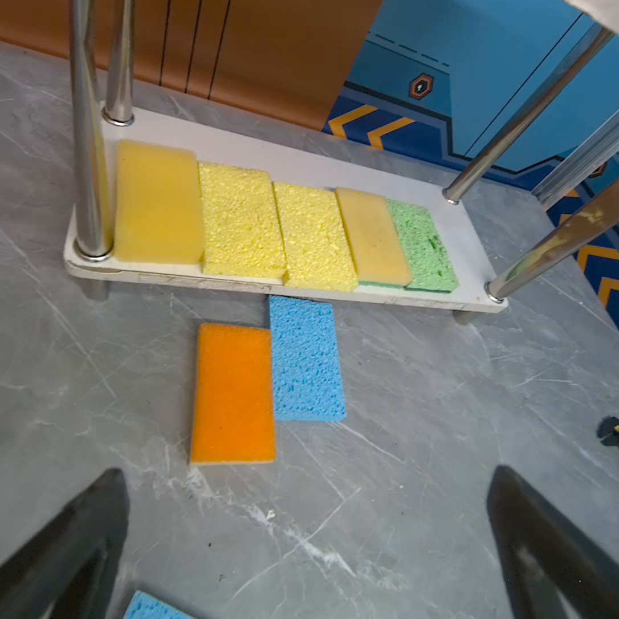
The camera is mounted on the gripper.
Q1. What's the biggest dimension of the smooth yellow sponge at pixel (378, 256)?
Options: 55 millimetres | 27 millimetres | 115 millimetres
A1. 115 millimetres

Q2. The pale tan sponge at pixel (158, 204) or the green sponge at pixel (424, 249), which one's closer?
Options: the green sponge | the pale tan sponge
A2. the pale tan sponge

